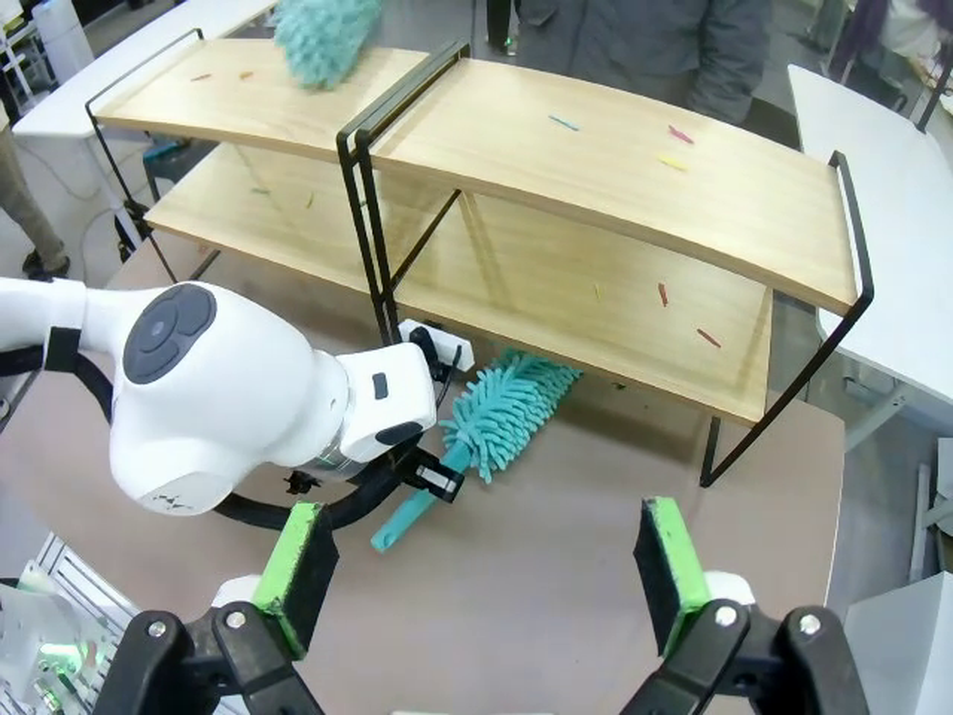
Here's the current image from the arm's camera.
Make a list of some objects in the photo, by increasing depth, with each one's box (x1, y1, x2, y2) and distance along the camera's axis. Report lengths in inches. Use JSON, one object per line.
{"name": "wooden shelf", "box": [97, 40, 856, 314], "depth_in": 14.9}
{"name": "wooden shelf", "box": [147, 144, 771, 425], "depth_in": 20.7}
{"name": "white table", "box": [0, 252, 844, 715], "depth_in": 21.2}
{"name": "white table", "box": [789, 66, 953, 448], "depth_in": 38.4}
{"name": "white table", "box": [12, 0, 275, 240], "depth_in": 47.6}

